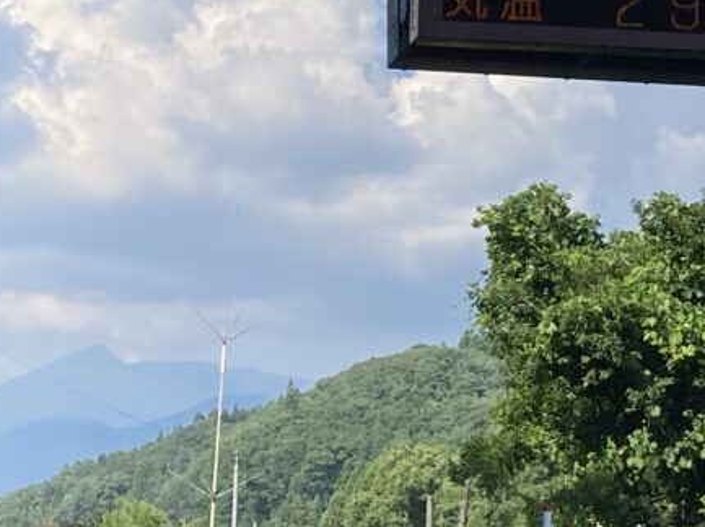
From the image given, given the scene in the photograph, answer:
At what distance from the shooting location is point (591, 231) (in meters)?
35.7

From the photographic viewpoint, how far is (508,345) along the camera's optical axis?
34870 mm

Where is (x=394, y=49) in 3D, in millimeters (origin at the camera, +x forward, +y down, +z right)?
(13683, -1604, 317)

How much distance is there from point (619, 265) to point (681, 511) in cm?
498

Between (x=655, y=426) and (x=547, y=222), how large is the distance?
5.36 m

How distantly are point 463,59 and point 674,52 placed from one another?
1.59 m

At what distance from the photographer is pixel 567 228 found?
3553cm

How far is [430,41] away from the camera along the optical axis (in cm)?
1324

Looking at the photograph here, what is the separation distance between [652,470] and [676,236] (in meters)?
5.02

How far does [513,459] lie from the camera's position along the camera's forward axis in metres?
33.7

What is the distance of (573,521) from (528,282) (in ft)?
15.9

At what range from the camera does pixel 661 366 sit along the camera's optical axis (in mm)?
31756

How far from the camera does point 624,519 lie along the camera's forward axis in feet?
105

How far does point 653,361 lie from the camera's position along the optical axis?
104ft

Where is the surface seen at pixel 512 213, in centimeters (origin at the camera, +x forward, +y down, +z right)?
(3564, -97, 312)

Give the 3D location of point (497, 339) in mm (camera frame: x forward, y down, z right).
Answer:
(35288, 1461, 2798)

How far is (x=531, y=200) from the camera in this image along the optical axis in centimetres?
3566

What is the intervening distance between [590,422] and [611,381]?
0.84m
